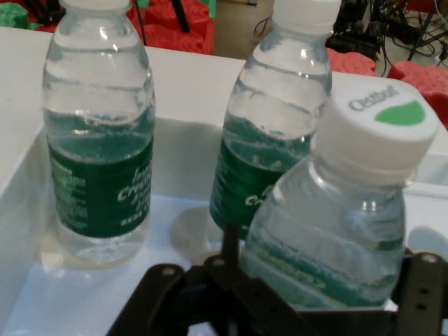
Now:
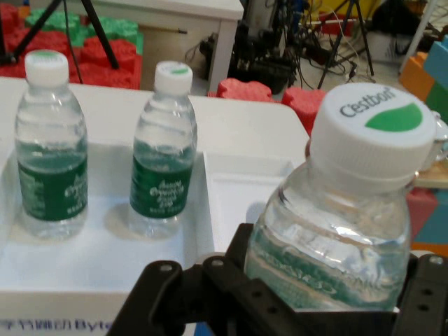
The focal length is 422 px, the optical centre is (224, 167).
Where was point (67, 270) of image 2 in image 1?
[116, 311]
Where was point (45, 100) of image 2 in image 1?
[90, 40]
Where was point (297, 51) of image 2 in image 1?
[382, 27]
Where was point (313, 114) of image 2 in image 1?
[434, 95]
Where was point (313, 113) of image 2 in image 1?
[434, 94]
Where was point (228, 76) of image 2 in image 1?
hidden
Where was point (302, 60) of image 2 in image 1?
[385, 38]
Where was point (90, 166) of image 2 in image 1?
[156, 153]
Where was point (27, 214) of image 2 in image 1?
[62, 224]
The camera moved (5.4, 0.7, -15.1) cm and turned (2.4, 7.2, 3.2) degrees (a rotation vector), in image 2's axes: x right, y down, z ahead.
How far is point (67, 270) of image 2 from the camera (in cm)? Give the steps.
Same point in image 1: (116, 311)
Lens distortion: small
Without the rotation = (116, 311) rotated by (-2.4, -7.2, -3.2) degrees = (64, 345)
Shift in y = 345 - 270 = 75 px
Pixels from centre = 345 - 167 = 178 px
Depth = (focal length * move down - pixels from centre * move ahead) / shift = (422 * 0.7 - 178 * (-15.1)) / 75 = (295.4 - (-2687.8)) / 75 = 2983.2 / 75 = 39.8 cm
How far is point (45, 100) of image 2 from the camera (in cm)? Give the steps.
Same point in image 1: (90, 40)
Lens distortion: small
Without the rotation = (90, 40) rotated by (-2.4, -7.2, -3.2) degrees = (24, 63)
Shift in y = 63 - 100 = -37 px
Pixels from centre = 63 - 167 = -104 px
Depth = (focal length * move down - pixels from centre * move ahead) / shift = (422 * 0.7 - (-104) * (-15.1)) / (-37) = (295.4 - 1570.4) / (-37) = -1275 / (-37) = 34.5 cm
